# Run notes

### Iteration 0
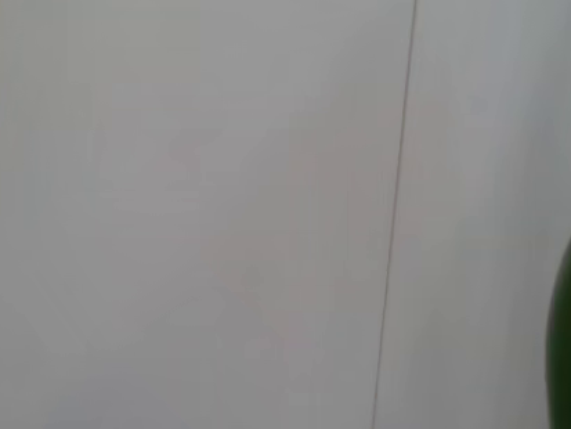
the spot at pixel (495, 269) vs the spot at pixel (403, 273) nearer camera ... spot at pixel (403, 273)
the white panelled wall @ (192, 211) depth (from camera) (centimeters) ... 44.9
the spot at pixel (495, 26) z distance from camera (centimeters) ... 77.7
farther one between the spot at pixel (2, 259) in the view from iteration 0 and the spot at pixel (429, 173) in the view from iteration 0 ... spot at pixel (429, 173) in the view from iteration 0

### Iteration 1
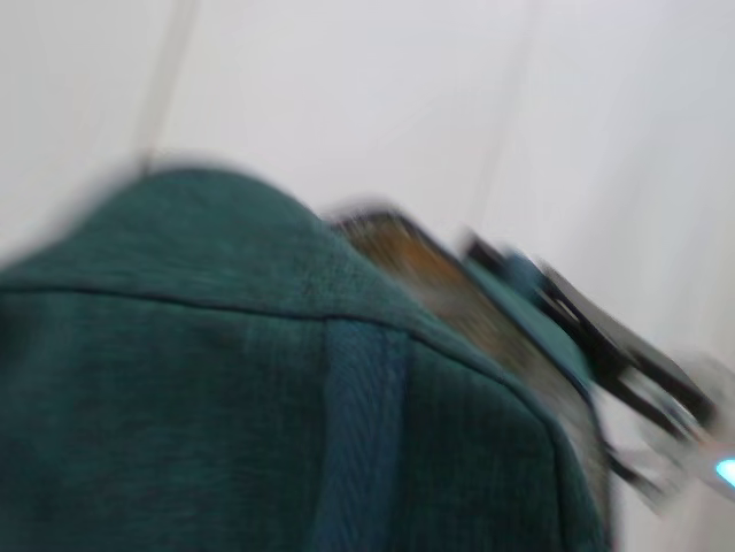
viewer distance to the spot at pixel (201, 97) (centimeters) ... 46.6
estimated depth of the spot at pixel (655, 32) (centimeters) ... 93.9

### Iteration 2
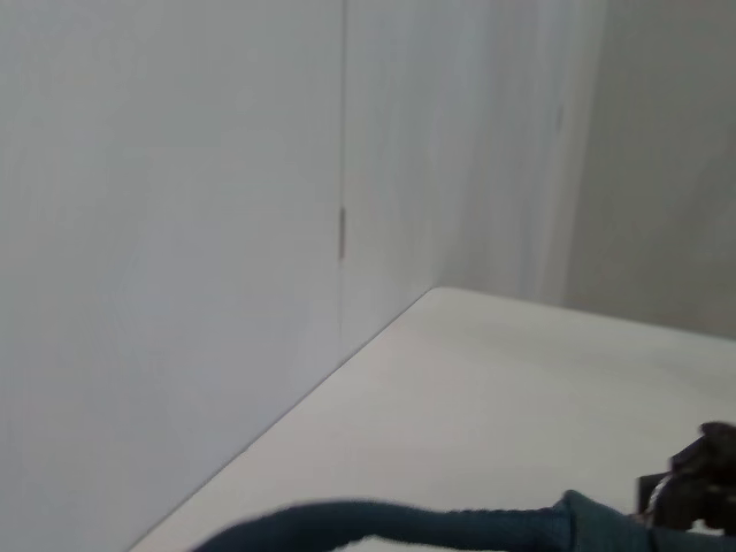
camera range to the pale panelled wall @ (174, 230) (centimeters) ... 37.2
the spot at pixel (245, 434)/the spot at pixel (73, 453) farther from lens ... spot at pixel (245, 434)
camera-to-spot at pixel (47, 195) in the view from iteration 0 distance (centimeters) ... 37.1
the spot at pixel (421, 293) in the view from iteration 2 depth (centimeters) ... 73.8
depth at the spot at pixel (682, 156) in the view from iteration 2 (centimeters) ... 140.0
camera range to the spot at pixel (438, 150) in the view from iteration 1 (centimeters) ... 65.1
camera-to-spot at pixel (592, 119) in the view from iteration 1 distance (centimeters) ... 84.8
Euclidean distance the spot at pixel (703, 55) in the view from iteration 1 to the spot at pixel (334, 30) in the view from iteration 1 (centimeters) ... 76.8
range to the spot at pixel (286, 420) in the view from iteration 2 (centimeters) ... 52.1
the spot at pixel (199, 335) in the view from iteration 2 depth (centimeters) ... 41.0
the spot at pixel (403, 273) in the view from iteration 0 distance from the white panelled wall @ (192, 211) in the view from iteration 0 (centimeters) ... 25.1
